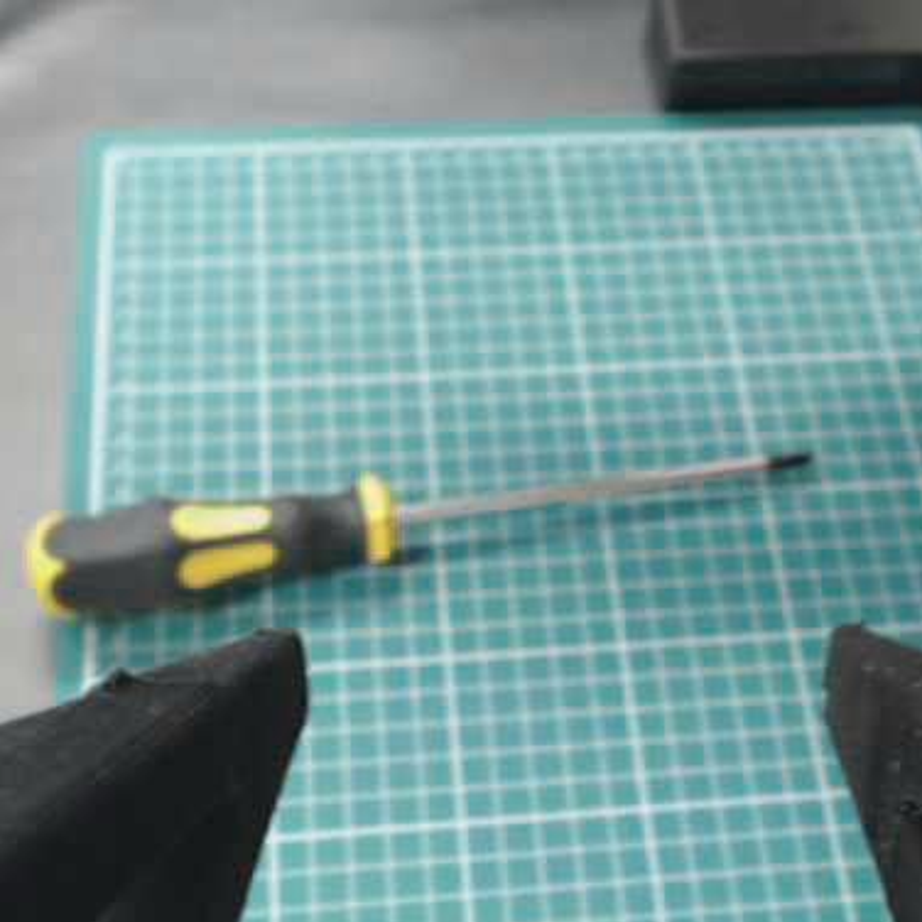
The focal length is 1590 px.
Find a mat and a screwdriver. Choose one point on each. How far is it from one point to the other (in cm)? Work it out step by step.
Mat: pixel (572, 837), depth: about 41.1 cm
Screwdriver: pixel (290, 530), depth: about 41.8 cm
Offset across the image: about 10.8 cm
Depth offset = 41.8 - 41.1 = 0.7 cm
Distance = sqrt(offset across the image^2 + depth offset^2) = sqrt(10.8^2 + 0.7^2) = 10.8 cm
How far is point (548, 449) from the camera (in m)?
0.467
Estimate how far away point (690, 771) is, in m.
0.421
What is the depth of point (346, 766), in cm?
41.7
